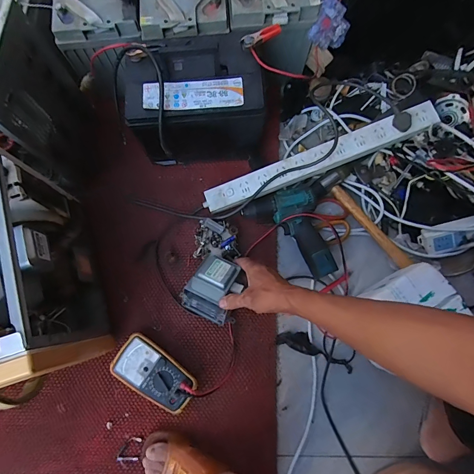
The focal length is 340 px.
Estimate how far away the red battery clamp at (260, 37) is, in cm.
60.7
